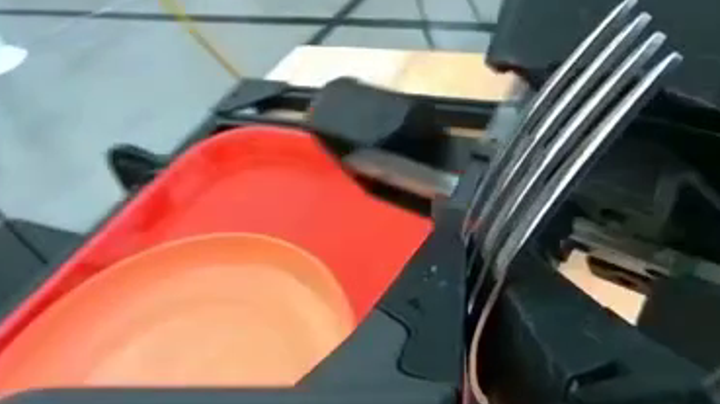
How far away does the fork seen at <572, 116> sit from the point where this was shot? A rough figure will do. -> 9 centimeters.
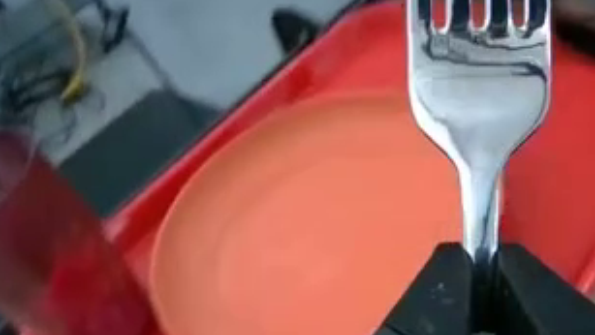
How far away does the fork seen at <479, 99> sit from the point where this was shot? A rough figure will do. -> 11 centimeters.
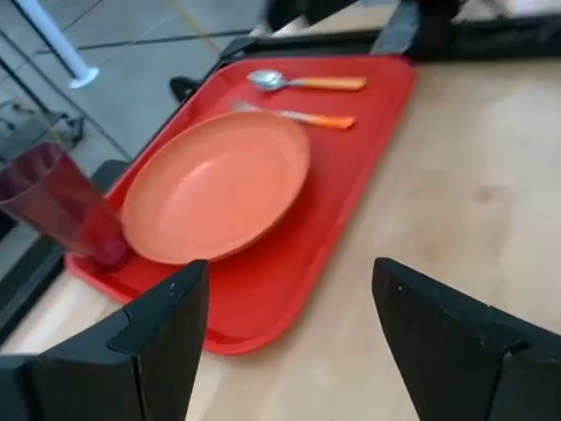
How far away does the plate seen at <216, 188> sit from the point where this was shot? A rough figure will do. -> 50 centimeters.
